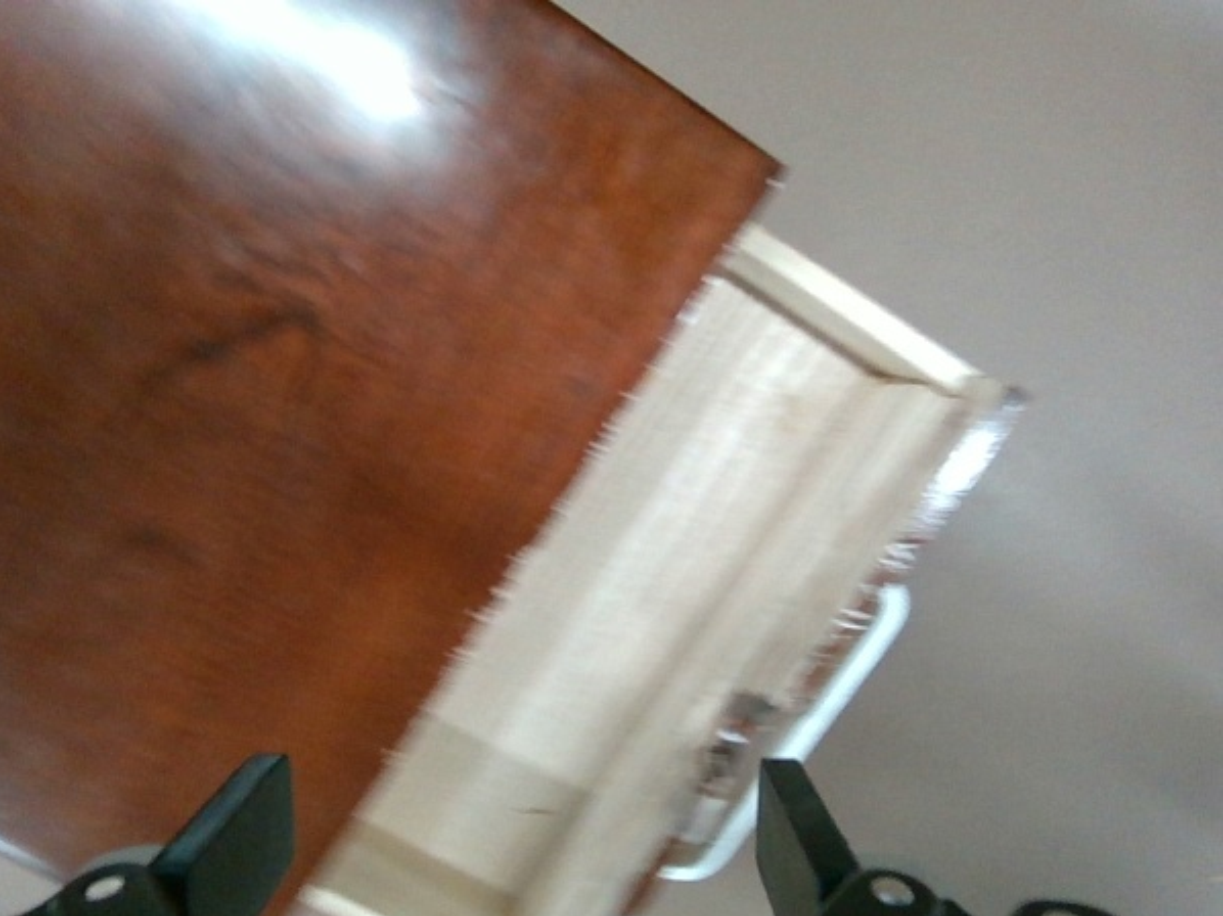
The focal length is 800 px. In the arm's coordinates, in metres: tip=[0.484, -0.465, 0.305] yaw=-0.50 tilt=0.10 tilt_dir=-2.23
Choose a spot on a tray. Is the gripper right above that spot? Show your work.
Tray: pixel (710, 593)
Spot straight below the gripper: (558, 560)
Error right in the picture ≈ 0.068 m
Error up in the picture ≈ -0.018 m
Picture right, in the arm's axes = (cos(yaw), sin(yaw)) = (cos(-0.50), sin(-0.50)) = (0.878, -0.479)
Picture up, in the arm's axes = (-sin(yaw), cos(yaw)) = (0.479, 0.878)
Move = error right × picture right + error up × picture up = 0.068 × (0.878, -0.479) + (-0.018) × (0.479, 0.878) = (0.051, -0.048) m
Target = tip + move = (0.484, -0.465) + (0.051, -0.048) = (0.535, -0.513) m
Distance to move = √(0.051² + (-0.048)²) = 0.070 m
Lined up (within 0.02 m)? 0.070 ≥ 0.02, so no
